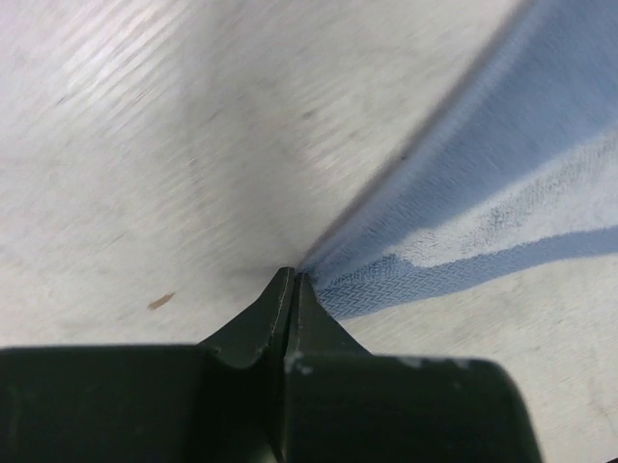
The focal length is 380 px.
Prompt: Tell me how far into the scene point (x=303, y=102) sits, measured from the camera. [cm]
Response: Approximately 11.6 cm

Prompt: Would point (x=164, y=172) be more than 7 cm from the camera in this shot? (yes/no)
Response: Yes

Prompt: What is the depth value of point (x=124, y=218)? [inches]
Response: Approximately 5.0 in

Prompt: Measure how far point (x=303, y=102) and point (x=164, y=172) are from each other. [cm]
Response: Approximately 4.9 cm

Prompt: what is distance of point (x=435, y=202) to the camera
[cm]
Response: Approximately 14.2 cm

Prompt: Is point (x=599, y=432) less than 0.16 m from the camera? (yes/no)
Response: No

